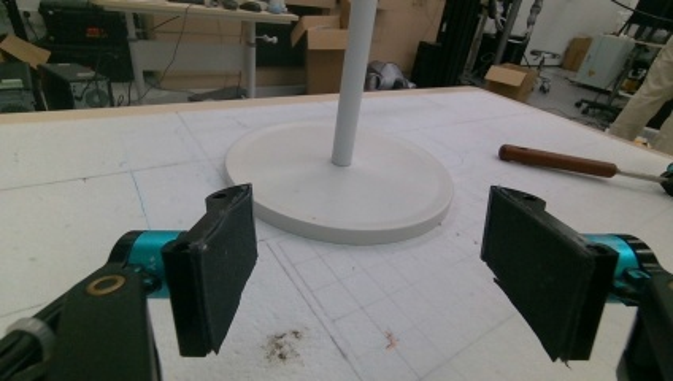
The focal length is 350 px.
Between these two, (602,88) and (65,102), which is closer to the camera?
(65,102)

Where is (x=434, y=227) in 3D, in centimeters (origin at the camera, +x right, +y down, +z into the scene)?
(7.8, 3.0, 27.6)

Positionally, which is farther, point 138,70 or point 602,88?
point 602,88

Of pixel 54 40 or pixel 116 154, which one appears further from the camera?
pixel 54 40

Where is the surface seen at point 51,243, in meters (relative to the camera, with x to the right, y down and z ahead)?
(-0.178, 0.033, 0.213)

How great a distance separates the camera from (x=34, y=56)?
2023 millimetres

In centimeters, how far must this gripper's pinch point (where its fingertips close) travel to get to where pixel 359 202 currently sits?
16.1

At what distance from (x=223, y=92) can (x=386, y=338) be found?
7.875 feet

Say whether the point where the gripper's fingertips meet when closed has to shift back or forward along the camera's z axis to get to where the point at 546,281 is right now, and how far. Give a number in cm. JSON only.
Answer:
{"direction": "back", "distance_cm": 3.6}

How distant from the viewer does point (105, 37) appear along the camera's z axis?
2390 millimetres

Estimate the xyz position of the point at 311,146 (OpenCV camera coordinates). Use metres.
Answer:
(-0.025, -0.045, 0.352)

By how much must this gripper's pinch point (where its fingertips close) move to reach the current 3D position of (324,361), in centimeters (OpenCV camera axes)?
(-1.6, 7.7, 5.6)

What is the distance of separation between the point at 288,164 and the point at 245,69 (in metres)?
1.893

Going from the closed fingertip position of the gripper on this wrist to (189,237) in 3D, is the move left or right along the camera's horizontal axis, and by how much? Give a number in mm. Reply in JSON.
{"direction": "left", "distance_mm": 40}

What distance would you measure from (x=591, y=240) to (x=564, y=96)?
176.19 inches

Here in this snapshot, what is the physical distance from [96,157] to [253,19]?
4.483 feet

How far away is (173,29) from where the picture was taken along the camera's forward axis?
222.6cm

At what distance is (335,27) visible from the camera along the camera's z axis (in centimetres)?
253.5

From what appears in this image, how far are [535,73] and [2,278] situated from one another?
11.049ft

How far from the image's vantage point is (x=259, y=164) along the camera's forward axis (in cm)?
30.8

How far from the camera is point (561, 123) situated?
1.937ft

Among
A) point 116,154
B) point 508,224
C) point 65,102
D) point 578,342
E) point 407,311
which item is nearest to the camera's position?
point 578,342

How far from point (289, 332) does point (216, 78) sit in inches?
102.64

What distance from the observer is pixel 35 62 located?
6.463 ft

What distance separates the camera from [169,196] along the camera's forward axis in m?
0.270

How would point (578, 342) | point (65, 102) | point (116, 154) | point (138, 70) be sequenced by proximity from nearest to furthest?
point (578, 342), point (116, 154), point (65, 102), point (138, 70)

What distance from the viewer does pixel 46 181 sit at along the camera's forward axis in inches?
10.51
